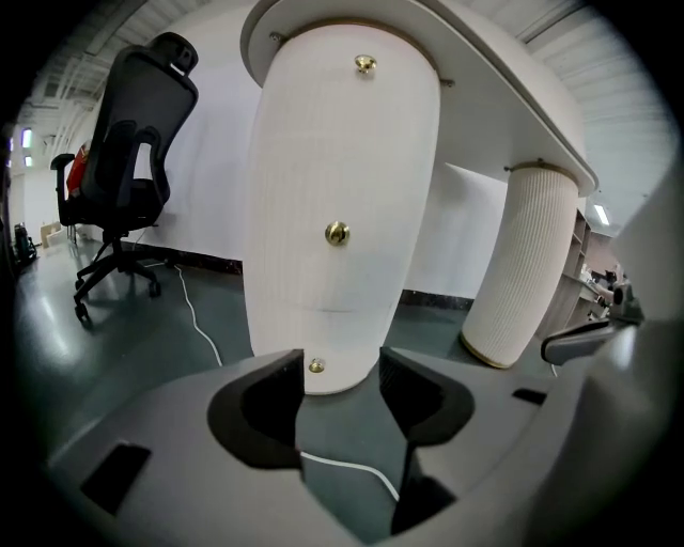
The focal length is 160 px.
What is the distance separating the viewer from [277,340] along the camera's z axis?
9.97 inches

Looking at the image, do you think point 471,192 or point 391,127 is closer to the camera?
point 391,127

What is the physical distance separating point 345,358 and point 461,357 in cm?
50.4

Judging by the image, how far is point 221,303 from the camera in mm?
556

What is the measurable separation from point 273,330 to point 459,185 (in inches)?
35.35

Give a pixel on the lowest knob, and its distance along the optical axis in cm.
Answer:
(315,365), 25.3 cm

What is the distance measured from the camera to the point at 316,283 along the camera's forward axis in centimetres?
20.2

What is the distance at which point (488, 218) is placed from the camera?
630 millimetres

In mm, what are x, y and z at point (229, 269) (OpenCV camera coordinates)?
(-626, -25, 780)

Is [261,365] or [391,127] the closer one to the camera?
[261,365]

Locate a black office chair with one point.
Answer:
[128,138]

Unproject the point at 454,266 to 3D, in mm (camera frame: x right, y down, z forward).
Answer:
(565, -39, 721)

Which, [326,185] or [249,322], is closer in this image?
[326,185]

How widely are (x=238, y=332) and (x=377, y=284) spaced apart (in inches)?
18.63

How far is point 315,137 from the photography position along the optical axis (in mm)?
142

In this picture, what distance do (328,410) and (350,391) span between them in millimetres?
70

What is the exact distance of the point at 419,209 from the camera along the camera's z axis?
217 millimetres

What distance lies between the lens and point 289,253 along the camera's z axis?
0.19 meters

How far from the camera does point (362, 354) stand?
0.29 metres
